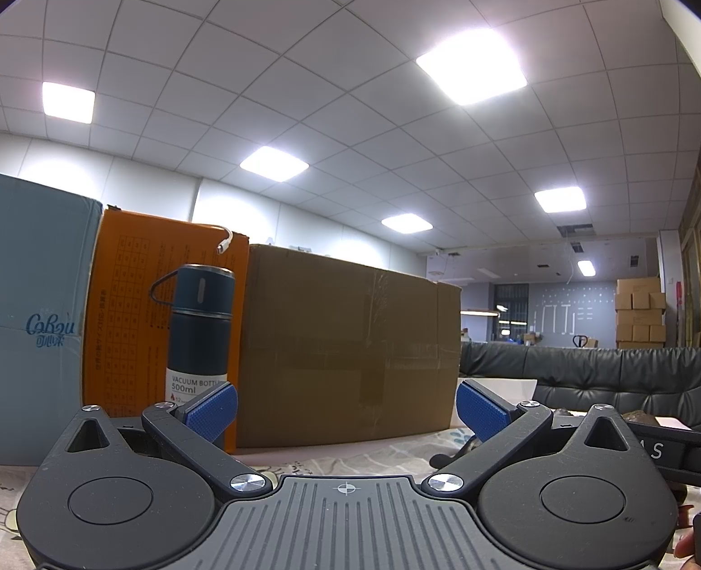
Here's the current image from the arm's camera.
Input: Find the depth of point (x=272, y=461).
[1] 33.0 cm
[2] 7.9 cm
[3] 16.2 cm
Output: 1
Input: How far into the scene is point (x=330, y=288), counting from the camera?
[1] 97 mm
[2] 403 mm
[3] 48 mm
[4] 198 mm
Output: 2
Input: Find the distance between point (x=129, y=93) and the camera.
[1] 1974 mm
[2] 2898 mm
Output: 1
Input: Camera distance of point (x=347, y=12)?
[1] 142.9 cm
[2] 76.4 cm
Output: 1
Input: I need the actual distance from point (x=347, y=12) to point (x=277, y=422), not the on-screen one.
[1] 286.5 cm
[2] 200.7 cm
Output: 2
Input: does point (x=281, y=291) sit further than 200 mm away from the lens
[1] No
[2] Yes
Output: 2
